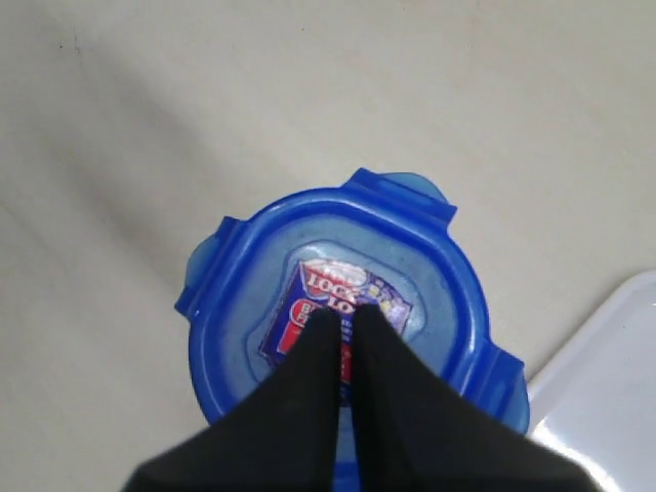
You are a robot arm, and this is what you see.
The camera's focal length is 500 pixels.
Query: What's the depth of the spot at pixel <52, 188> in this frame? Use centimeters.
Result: The camera is 38.7 cm from the spot at pixel <52, 188>.
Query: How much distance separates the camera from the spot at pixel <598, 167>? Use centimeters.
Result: Approximately 32.5 cm.
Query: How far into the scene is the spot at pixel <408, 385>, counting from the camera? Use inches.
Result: Approximately 3.1 in.
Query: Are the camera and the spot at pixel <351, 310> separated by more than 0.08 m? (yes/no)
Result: Yes
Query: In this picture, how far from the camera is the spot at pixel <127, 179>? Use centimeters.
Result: 37.8 cm from the camera.
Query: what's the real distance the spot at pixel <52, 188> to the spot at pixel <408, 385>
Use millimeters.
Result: Estimated: 382 mm.
